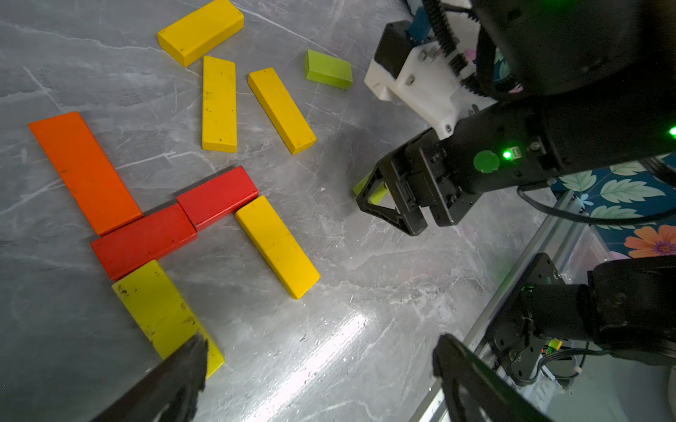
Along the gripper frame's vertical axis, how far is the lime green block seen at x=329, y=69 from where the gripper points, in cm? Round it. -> 10cm up
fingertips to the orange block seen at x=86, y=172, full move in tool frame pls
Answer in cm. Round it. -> 17cm left, then 4cm up, then 10cm forward
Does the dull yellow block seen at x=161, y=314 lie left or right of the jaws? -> left
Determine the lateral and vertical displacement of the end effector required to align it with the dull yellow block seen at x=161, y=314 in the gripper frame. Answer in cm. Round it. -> 12cm left, then 5cm down
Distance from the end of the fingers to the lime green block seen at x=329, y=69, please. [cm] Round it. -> 30cm
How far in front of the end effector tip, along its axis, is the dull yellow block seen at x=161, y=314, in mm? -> 57mm
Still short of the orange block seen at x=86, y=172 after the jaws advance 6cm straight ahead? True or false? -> true
